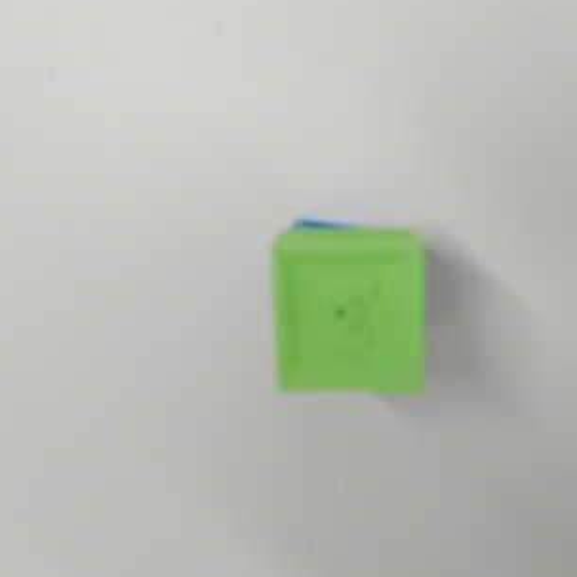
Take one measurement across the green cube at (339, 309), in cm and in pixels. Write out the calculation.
Physical size ≈ 5.5 cm
Endpoints: (275, 309), (423, 309)
Apparent size = 423 − 275 = 148 px
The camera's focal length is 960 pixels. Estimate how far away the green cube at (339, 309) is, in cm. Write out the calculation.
Distance = focal length × physical size / apparent size = 960 × 5.5 / 148 = 35.7 cm
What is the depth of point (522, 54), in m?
0.425
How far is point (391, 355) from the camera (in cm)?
36.0
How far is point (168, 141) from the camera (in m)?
0.435
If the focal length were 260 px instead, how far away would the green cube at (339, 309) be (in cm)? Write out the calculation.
Distance = focal length × physical size / apparent size = 260 × 5.5 / 148 = 9.7 cm
